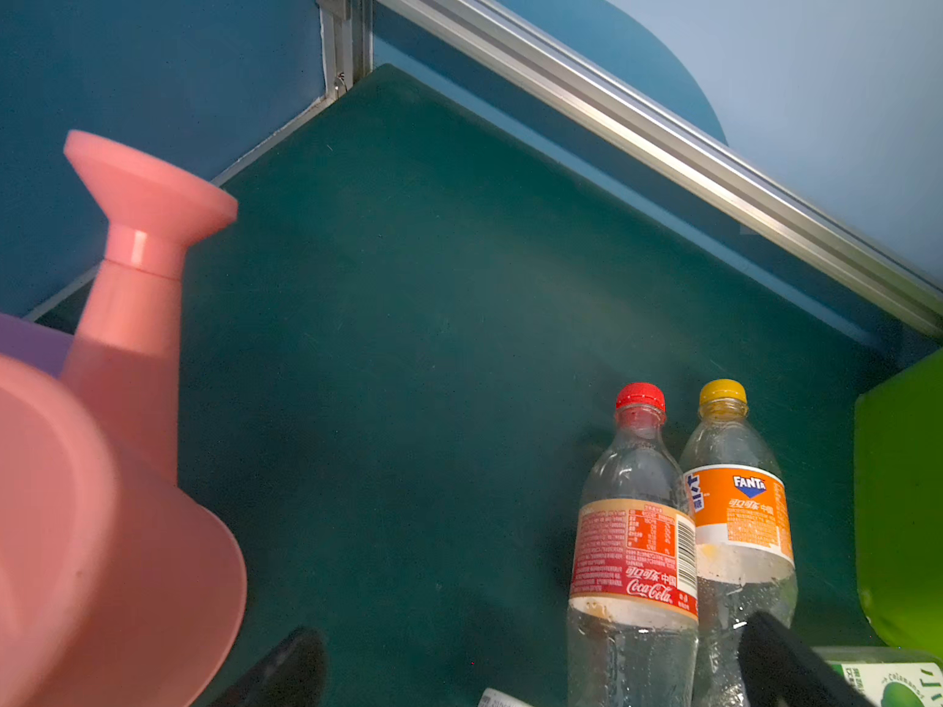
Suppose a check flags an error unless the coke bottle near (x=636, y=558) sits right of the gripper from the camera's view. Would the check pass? yes
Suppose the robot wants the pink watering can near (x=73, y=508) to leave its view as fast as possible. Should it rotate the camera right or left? right
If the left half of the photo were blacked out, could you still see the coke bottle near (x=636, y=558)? yes
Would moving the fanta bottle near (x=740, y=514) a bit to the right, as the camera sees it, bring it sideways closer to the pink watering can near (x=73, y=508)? no
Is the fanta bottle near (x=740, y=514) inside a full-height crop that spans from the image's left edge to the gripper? no
